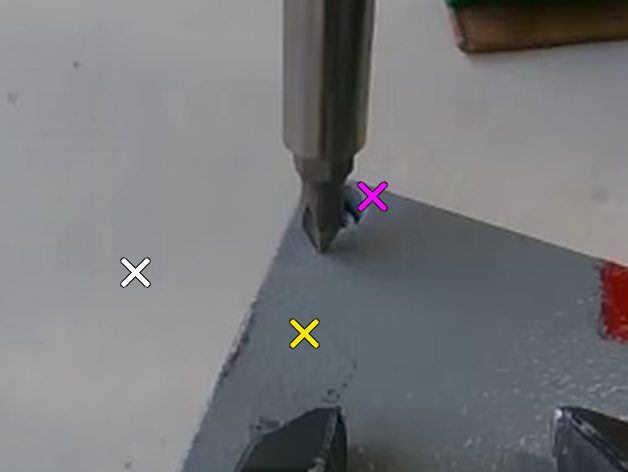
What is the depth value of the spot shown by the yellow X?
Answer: about 106 mm
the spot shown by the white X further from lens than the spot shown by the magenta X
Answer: yep
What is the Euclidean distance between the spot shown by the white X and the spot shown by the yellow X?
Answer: about 73 mm
